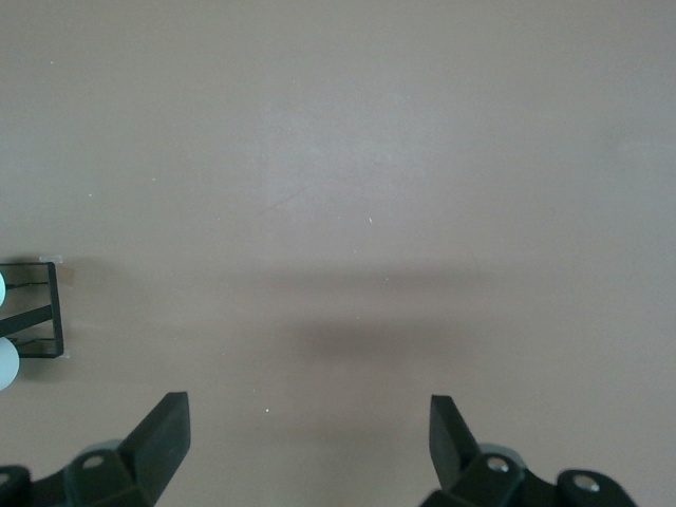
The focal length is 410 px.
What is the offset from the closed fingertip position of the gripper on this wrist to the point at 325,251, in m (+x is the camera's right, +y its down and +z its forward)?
(-0.009, -0.064, 0.371)

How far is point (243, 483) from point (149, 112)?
1.714ft

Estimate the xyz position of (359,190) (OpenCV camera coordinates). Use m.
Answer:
(0.024, -0.082, 0.524)

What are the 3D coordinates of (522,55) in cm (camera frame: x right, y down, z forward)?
(22.3, -24.6, 49.9)

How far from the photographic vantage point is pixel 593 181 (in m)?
0.52

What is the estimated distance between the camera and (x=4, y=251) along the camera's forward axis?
1.787 ft

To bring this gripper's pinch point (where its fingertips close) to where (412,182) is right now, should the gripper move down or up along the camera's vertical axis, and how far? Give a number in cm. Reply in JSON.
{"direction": "up", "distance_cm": 15.3}

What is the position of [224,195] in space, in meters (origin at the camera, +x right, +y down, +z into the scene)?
(-0.150, -0.077, 0.529)

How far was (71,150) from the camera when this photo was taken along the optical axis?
52.6 centimetres

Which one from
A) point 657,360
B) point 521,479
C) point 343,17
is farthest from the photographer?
point 657,360

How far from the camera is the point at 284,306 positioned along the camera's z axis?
1.789ft

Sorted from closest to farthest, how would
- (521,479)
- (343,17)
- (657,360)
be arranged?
(521,479) < (343,17) < (657,360)

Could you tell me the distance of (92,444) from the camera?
1.889ft

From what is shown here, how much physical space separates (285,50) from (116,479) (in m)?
0.51

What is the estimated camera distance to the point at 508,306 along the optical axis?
0.54 m

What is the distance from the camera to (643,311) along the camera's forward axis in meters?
0.53

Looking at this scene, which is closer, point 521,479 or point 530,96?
point 521,479

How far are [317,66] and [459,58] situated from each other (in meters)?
0.18

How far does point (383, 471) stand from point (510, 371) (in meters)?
0.23

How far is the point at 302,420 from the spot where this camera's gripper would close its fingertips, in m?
0.44

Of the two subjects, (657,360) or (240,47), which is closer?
(240,47)

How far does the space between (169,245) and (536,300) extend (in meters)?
0.49

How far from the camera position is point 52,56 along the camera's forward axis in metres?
0.51

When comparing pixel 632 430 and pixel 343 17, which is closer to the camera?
pixel 343 17

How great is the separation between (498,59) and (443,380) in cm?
41.8

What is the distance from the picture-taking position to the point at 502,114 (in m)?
0.51

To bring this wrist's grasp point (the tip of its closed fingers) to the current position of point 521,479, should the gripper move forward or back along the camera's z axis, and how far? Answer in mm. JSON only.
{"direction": "back", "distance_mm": 64}
